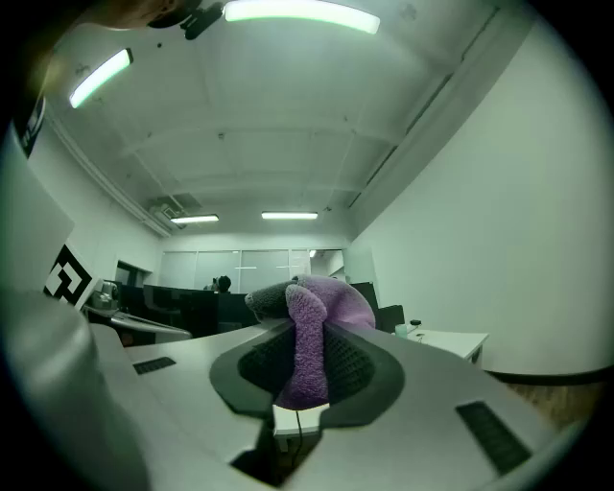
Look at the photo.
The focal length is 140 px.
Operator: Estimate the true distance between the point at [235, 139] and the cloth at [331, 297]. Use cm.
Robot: about 309.1 cm
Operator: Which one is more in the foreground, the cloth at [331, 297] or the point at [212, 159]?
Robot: the cloth at [331, 297]
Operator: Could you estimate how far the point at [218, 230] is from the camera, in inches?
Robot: about 142.7 in
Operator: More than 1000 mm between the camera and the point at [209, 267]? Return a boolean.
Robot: true
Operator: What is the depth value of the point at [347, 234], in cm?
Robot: about 415.9 cm
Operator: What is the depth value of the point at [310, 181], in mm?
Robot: about 3231 mm
